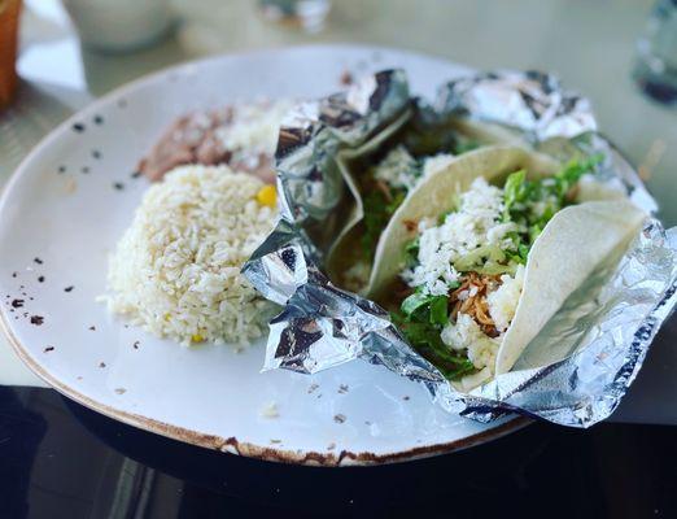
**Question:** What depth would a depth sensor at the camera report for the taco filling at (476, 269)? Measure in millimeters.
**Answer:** 464

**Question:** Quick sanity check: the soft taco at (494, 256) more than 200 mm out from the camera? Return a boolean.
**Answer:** true

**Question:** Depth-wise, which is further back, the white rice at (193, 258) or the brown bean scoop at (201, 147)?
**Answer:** brown bean scoop

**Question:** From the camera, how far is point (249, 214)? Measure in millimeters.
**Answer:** 499

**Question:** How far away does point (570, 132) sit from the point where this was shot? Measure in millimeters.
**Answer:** 521

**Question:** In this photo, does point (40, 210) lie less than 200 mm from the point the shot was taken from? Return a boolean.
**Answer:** false

